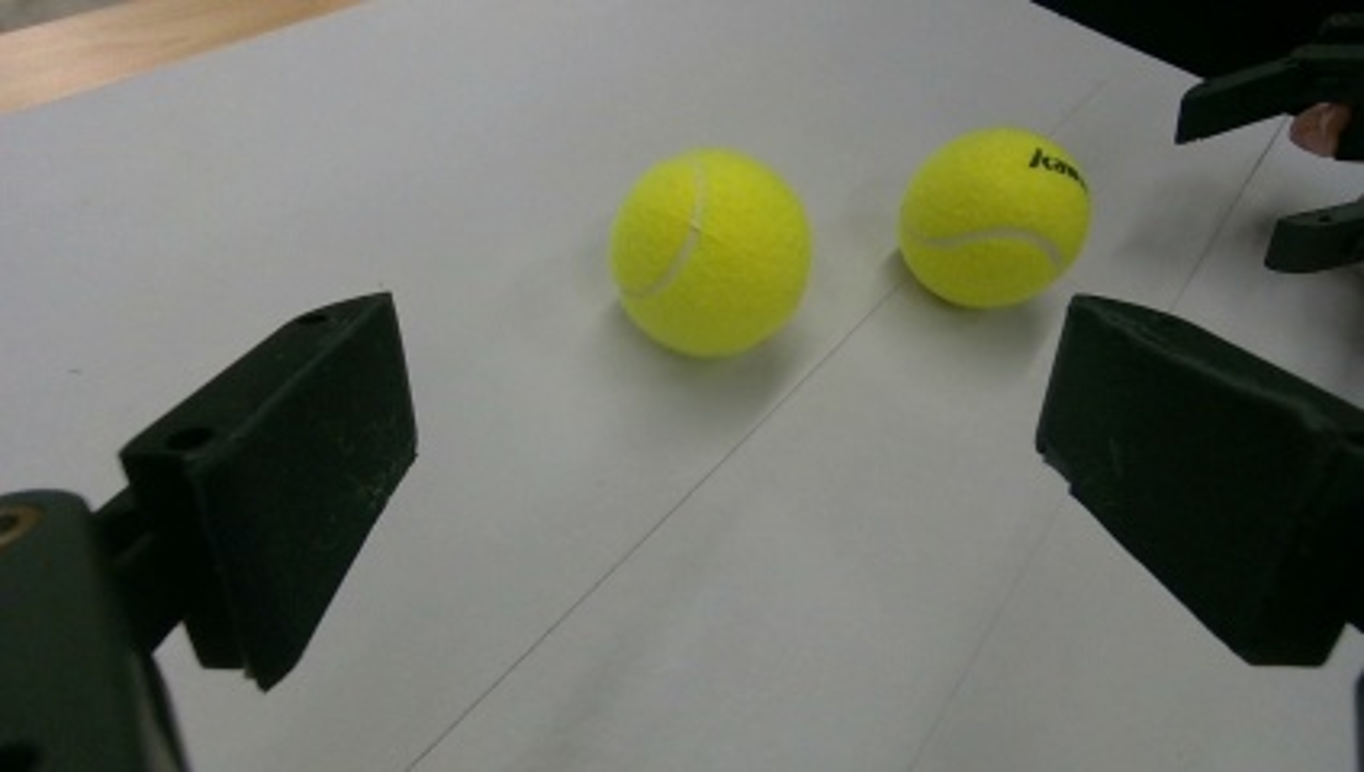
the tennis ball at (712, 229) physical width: 60 mm
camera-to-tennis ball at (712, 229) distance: 201 mm
